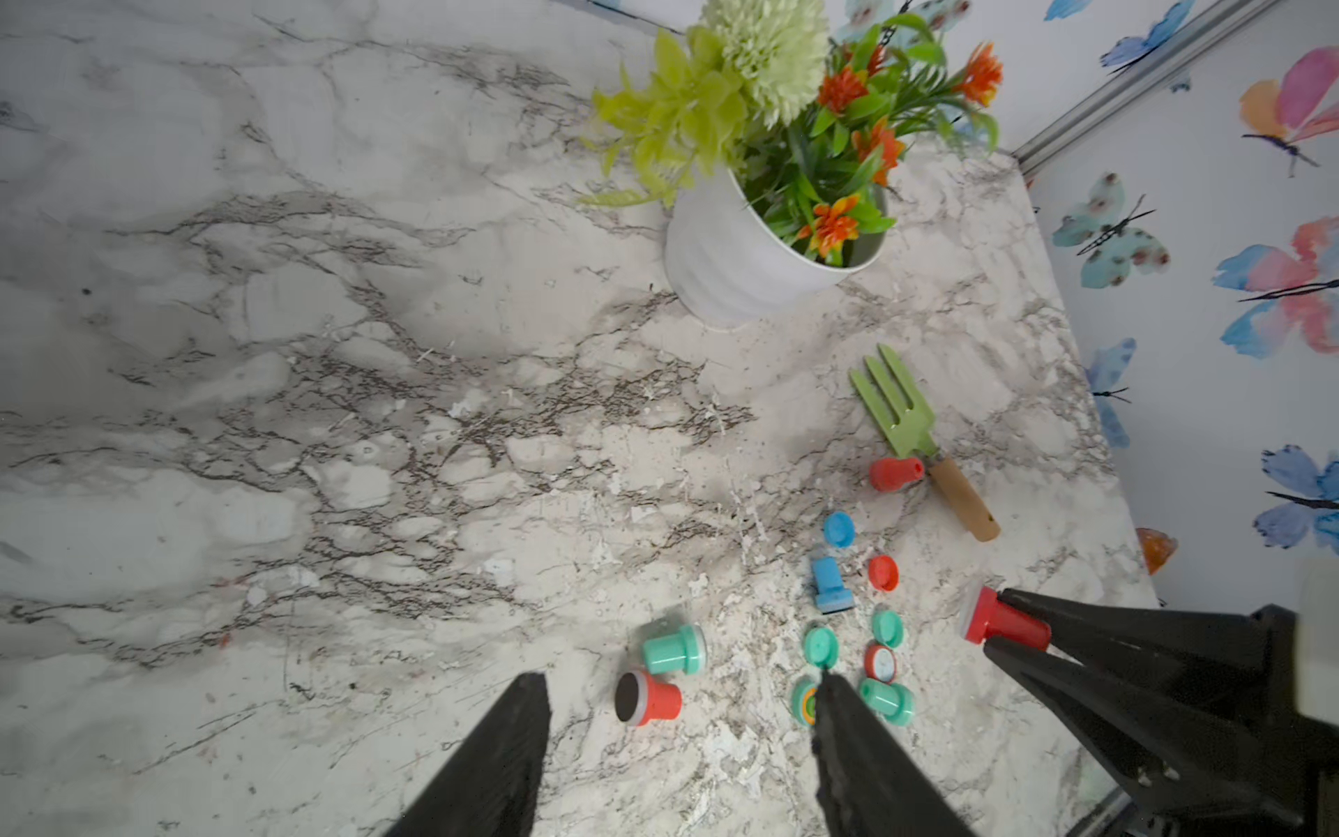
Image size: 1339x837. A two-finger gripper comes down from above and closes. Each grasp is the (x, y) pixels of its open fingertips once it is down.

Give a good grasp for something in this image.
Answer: [[879, 447], [892, 505]]

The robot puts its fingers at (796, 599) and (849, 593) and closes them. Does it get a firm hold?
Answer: Yes

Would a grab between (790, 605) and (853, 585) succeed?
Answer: Yes

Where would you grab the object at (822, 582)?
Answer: [[804, 638], [838, 538]]

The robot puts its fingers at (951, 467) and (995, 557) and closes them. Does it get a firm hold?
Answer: No

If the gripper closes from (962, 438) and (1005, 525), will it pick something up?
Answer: No

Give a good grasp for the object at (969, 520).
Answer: [[932, 453], [977, 545]]

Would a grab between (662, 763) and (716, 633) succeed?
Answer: No

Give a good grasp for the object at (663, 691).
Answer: [[615, 645], [693, 690]]

